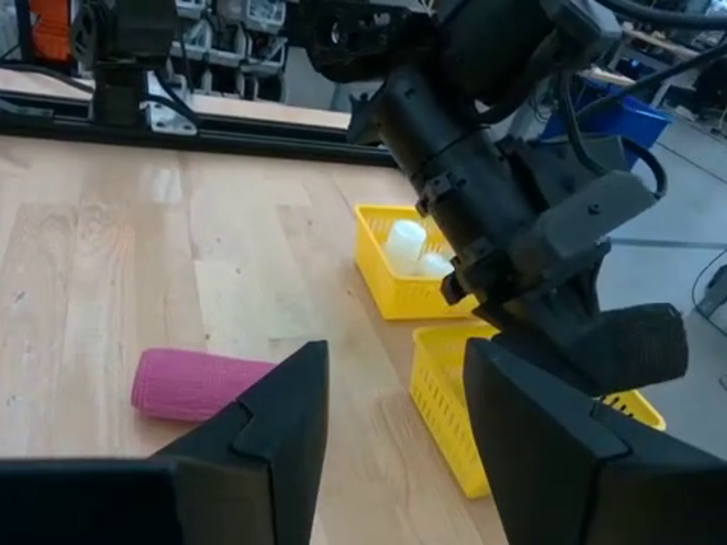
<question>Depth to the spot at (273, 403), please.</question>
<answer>2.9 in.</answer>
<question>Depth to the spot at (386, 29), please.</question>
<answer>10.7 in.</answer>
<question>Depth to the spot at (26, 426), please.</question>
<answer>10.9 in.</answer>
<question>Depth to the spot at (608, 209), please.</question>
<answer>8.9 in.</answer>
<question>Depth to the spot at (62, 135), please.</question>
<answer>20.5 in.</answer>
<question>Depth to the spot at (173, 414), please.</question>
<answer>11.5 in.</answer>
